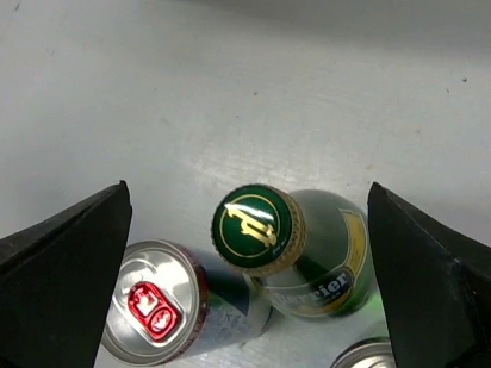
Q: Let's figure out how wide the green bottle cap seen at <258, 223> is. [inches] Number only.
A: 1.1
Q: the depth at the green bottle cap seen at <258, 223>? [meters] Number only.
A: 0.136
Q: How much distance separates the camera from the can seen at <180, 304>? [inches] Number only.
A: 7.6
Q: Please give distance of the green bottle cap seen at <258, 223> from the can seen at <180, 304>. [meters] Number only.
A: 0.078
